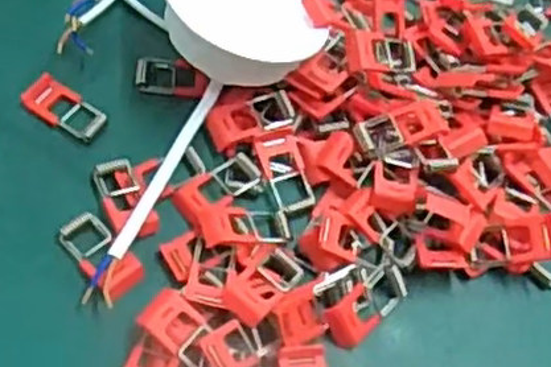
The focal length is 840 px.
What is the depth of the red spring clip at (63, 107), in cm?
36.3
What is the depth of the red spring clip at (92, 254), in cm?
32.8
